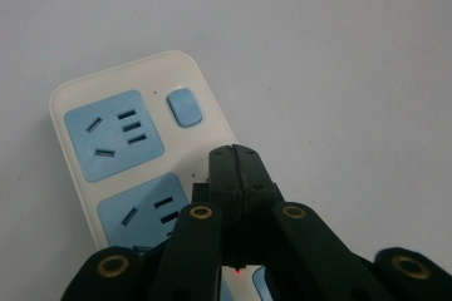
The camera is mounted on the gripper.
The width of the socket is 0.035 m.
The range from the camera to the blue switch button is 0.125 m.
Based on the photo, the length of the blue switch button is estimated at 0.018 m.
